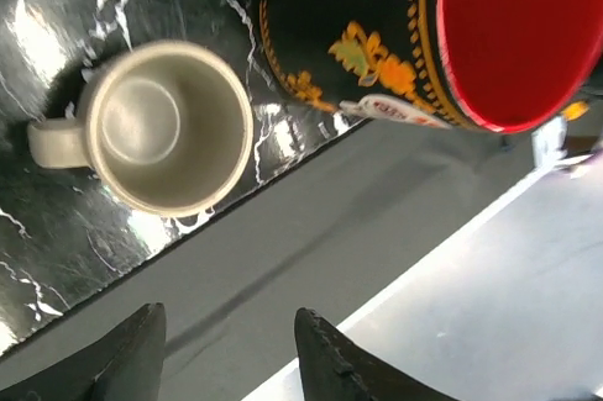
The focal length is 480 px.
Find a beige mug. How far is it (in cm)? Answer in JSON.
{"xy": [162, 125], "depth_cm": 23.2}
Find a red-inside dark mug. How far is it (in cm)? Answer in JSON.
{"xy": [472, 43], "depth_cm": 23.2}
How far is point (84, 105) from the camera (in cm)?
17.5
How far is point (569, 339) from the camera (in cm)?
52.3
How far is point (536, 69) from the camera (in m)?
0.207
